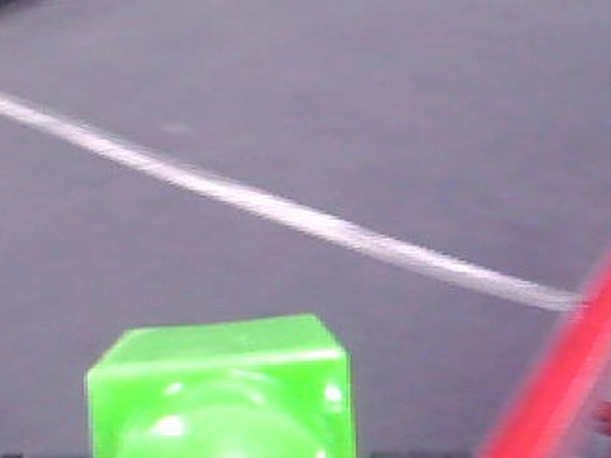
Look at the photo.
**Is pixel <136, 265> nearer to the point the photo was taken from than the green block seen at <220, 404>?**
no

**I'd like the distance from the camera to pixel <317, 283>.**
I'd estimate 73.3 cm.

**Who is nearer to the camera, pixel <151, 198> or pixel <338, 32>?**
It's pixel <151, 198>.

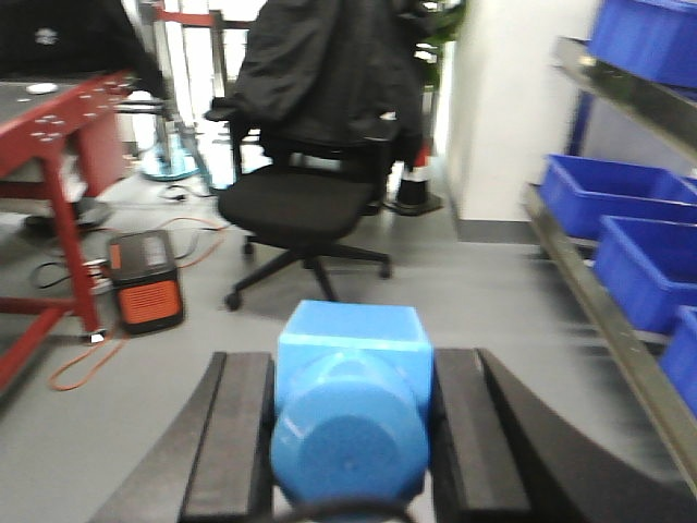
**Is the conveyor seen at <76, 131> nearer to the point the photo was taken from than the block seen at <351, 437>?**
no

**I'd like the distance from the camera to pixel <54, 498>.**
I'd estimate 130.4 cm.

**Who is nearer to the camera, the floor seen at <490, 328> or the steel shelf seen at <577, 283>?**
It's the steel shelf.

